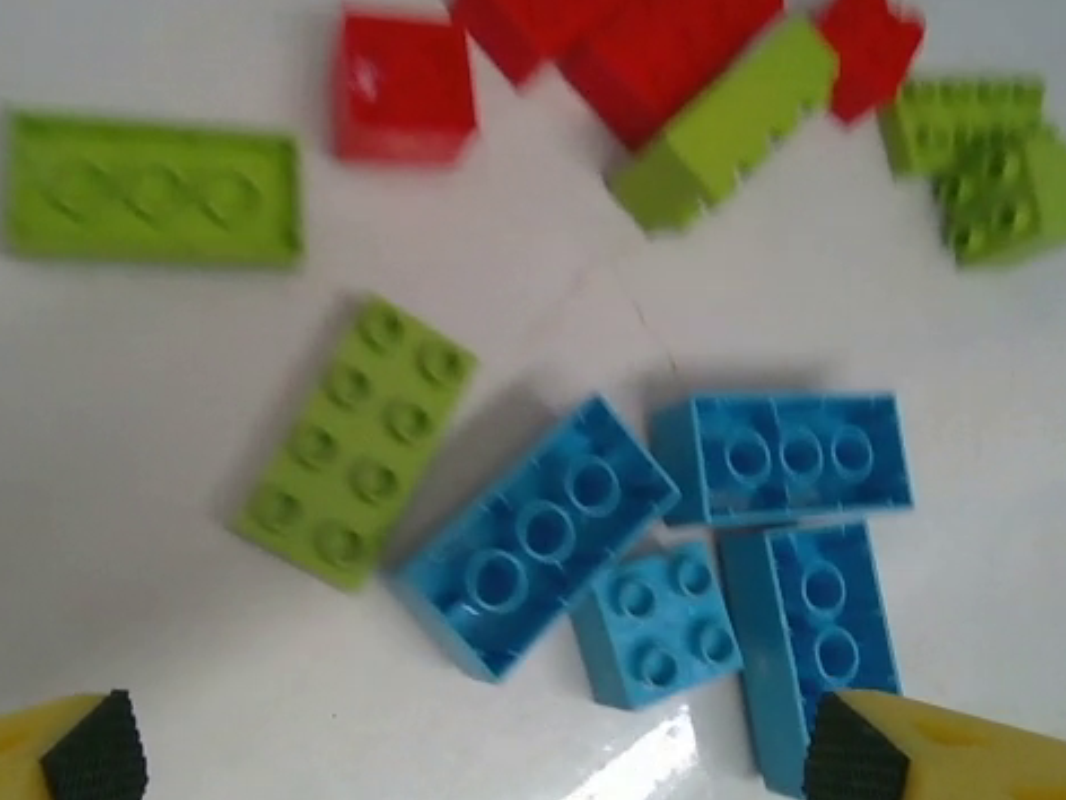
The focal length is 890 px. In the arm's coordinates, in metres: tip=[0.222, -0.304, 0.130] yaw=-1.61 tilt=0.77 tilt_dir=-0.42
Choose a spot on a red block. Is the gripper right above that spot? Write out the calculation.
Red block: pixel (400, 66)
Going straight down, the gripper lands at: (303, 685)
Error right in the image ~ 0.014 m
Error up in the image ~ 0.140 m
Image right, in the arm's axes = (cos(yaw), sin(yaw)) = (cos(-1.61), sin(-1.61)) = (-0.039, -0.999)
Image up, in the arm's axes = (-sin(yaw), cos(yaw)) = (0.999, -0.039)
Move = error right * image right + error up * image up = 0.014 * (-0.039, -0.999) + 0.140 * (0.999, -0.039) = (0.139, -0.019) m
New position = tip + move = (0.222, -0.304) + (0.139, -0.019) = (0.361, -0.323) m
Length of the move = sqrt(0.139**2 + (-0.019)**2) = 0.140 m
Lined up (within 0.02 m)? 0.140 >= 0.02, so no
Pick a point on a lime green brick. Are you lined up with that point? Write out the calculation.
Lime green brick: pixel (326, 507)
Going straight down, the gripper lands at: (303, 685)
Error right in the image ~ 0.002 m
Error up in the image ~ 0.038 m
Image right, in the arm's axes = (cos(yaw), sin(yaw)) = (cos(-1.61), sin(-1.61)) = (-0.039, -0.999)
Image up, in the arm's axes = (-sin(yaw), cos(yaw)) = (0.999, -0.039)
Move = error right * image right + error up * image up = 0.002 * (-0.039, -0.999) + 0.038 * (0.999, -0.039) = (0.038, -0.003) m
New position = tip + move = (0.222, -0.304) + (0.038, -0.003) = (0.260, -0.307) m
Length of the move = sqrt(0.038**2 + (-0.003)**2) = 0.038 m
Lined up (within 0.02 m)? 0.038 >= 0.02, so no
